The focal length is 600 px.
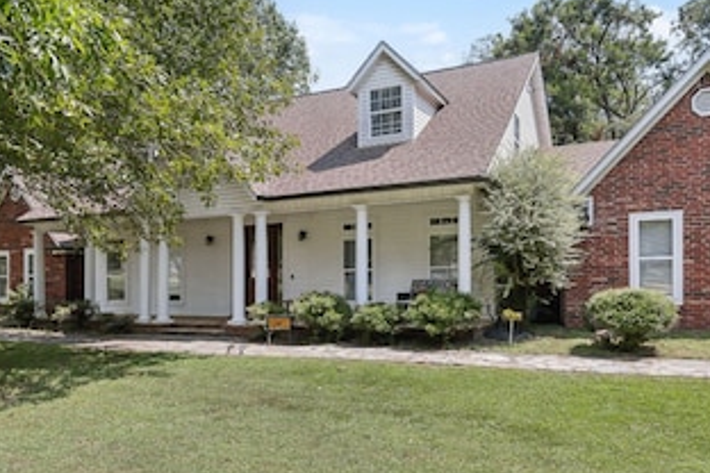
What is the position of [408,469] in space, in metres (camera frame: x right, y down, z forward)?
(0.49, 2.08, 5.17)

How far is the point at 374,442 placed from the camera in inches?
236

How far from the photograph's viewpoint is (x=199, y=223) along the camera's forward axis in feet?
60.6

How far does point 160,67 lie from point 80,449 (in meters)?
6.36

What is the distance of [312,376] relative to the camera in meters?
9.51

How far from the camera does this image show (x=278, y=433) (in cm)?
647

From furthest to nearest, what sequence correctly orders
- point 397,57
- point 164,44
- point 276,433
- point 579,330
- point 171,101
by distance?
point 397,57 > point 579,330 > point 164,44 > point 171,101 > point 276,433

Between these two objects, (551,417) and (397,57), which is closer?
(551,417)

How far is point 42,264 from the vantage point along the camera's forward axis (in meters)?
20.1

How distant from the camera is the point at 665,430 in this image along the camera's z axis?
5.83m

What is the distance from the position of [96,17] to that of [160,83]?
5193mm

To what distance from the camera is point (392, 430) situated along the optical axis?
6386 mm

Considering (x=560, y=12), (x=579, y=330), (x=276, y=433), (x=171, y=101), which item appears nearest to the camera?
(x=276, y=433)

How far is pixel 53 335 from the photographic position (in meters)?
16.9

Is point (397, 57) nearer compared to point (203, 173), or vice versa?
point (203, 173)

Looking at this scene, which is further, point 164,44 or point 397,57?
point 397,57

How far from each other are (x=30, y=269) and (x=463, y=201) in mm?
17654

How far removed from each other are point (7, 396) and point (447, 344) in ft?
24.7

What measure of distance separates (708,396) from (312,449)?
502cm

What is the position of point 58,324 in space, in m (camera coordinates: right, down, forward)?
(-8.53, 2.64, 18.24)

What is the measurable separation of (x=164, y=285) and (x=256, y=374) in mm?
7246

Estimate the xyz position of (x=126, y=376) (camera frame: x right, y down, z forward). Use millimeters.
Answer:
(-3683, 2328, 10058)

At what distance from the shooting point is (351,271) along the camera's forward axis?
1633 centimetres
